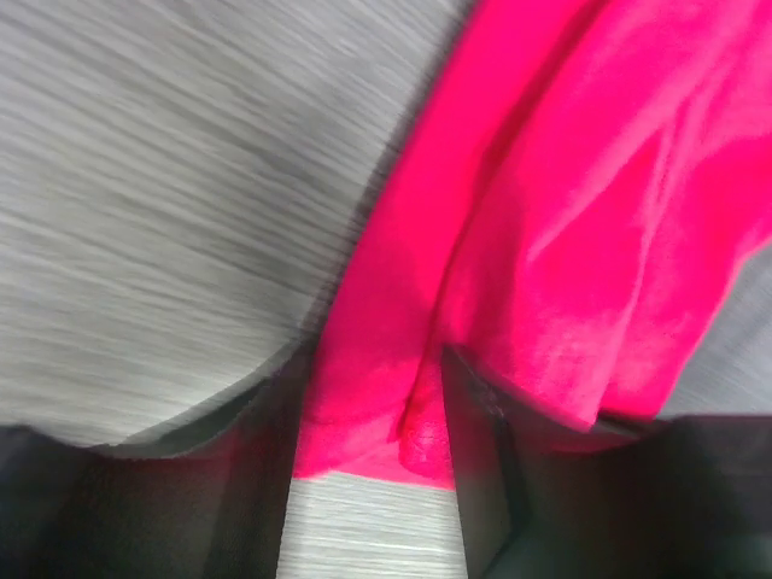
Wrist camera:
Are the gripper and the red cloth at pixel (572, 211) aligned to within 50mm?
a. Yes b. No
b. No

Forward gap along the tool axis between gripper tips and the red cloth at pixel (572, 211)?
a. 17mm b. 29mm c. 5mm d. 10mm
b. 29mm

